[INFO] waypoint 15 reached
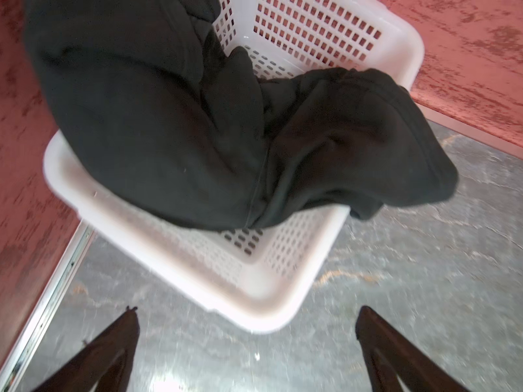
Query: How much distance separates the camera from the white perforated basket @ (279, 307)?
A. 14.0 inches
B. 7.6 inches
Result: B.
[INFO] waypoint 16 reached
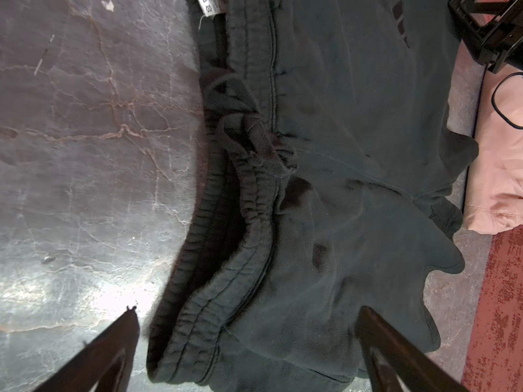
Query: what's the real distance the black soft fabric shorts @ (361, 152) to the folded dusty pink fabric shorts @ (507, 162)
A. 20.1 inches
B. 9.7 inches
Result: A.
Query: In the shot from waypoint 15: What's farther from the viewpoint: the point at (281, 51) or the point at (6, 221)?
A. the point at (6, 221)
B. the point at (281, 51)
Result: B.
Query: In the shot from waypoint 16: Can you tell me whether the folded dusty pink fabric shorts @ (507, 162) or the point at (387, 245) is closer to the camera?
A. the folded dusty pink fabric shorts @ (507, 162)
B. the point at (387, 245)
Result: B.
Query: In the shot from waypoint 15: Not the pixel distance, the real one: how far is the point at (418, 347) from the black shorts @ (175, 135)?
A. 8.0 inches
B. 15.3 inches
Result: B.
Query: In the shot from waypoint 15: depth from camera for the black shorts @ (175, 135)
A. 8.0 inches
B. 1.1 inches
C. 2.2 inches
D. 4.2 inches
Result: A.
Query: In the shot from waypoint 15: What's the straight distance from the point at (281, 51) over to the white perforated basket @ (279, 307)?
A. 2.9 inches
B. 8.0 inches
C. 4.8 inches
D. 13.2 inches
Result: D.
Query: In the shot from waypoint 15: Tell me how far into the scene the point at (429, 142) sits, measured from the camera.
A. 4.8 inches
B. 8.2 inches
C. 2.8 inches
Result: B.
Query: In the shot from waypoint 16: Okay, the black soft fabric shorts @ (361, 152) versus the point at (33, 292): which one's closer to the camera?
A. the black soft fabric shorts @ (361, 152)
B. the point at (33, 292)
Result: B.
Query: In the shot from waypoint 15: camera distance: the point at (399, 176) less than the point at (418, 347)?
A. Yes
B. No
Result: A.
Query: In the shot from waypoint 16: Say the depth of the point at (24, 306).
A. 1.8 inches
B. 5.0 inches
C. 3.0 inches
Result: B.
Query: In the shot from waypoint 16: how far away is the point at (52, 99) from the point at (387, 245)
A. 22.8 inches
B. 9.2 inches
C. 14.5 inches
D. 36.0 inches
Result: C.
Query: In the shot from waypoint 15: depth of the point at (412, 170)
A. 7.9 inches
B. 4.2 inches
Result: A.
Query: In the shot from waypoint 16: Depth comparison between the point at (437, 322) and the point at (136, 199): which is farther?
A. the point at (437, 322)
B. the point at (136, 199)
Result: A.
